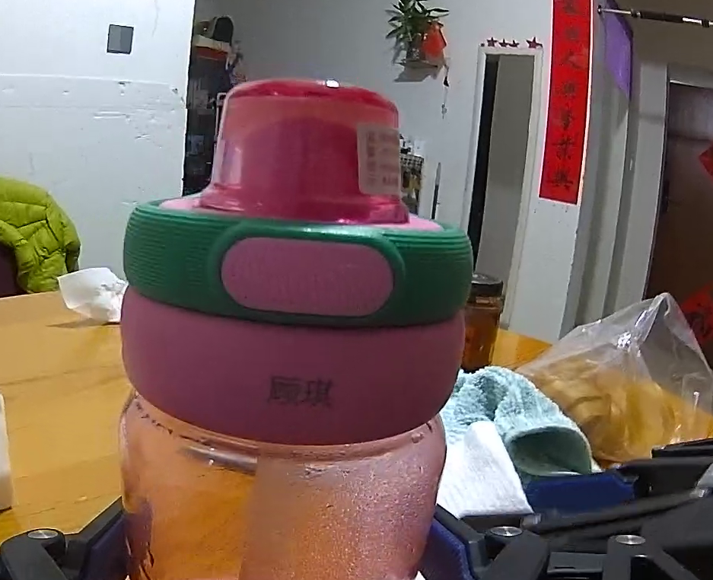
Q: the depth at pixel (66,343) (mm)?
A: ~542 mm.
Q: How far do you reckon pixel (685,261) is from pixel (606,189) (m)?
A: ~0.843 m.
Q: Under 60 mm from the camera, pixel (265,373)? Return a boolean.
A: False
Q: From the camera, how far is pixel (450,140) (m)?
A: ~3.053 m.
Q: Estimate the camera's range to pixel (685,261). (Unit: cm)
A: ~330.8 cm.
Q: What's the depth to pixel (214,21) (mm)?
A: ~3899 mm.
